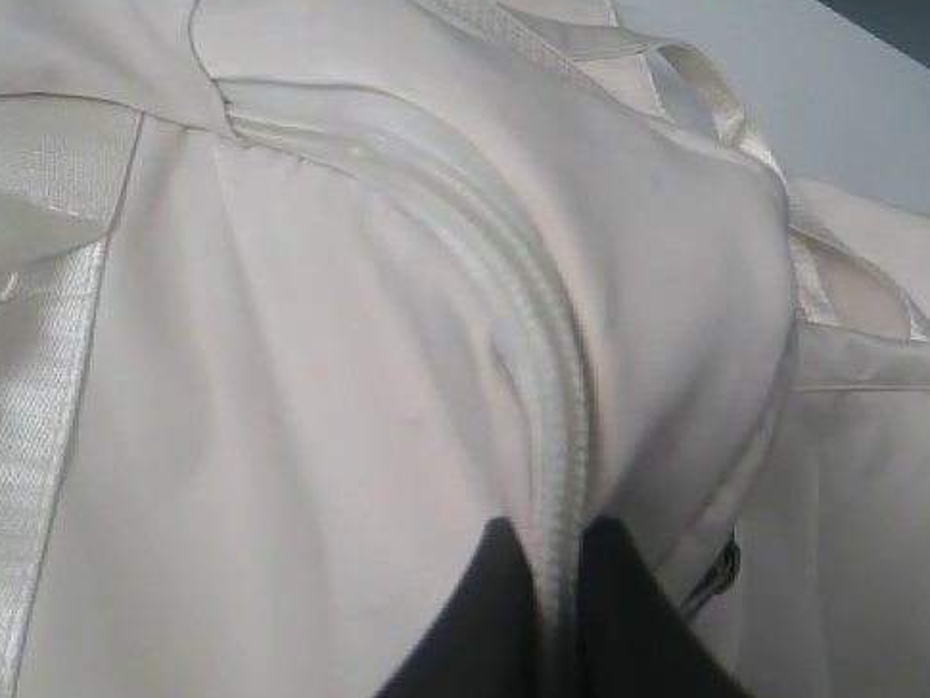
The move that takes the tool tip to the strap near column 29, row 169, in its own frame, is 13.0 centimeters left, 2.7 centimeters up and 13.8 centimeters forward.
